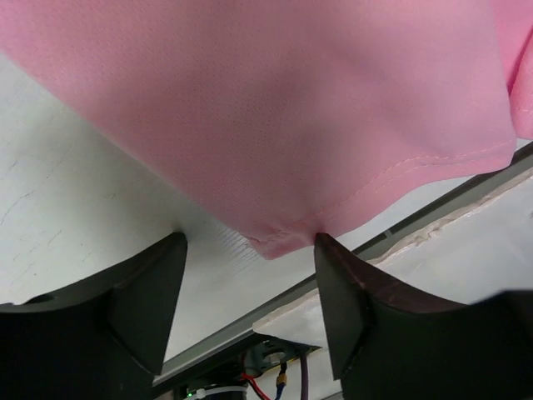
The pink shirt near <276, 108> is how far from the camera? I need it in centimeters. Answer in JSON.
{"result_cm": 10.4}
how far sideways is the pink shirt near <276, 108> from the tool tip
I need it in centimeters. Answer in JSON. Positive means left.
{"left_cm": -1.0}
